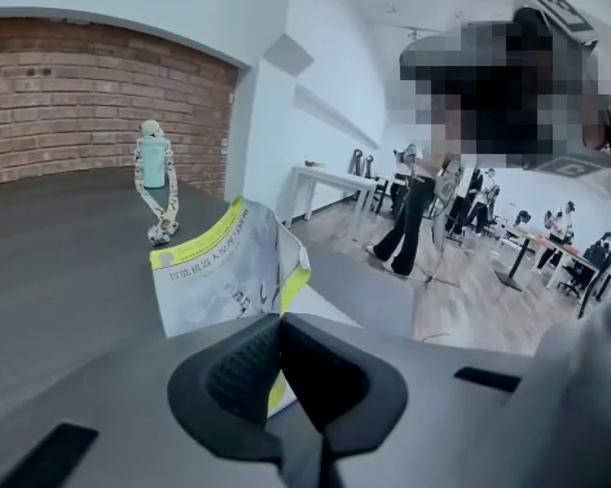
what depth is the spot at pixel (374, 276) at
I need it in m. 0.401 m, roughly.
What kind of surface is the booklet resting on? It is resting on a dark grey tabletop.
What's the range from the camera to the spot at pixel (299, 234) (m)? Maybe 2.502 m.
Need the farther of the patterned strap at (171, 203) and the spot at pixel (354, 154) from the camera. The spot at pixel (354, 154), I'd say.
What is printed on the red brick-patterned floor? The bricks are on a wall, not the floor.
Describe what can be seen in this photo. A dark gripper points at a bent booklet with yellow-green edges and Chinese text on its cover, lying on a dark tabletop. Behind it stands a pale teal object with a patterned strap looped around it, in front of bricks. To the right, several people stand around a bright white room with tables and equipment.
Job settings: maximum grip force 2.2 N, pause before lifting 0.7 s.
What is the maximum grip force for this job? The maximum grip force is 2.2 N.
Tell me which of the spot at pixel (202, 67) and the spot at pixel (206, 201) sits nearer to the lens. I'd say the spot at pixel (206, 201).
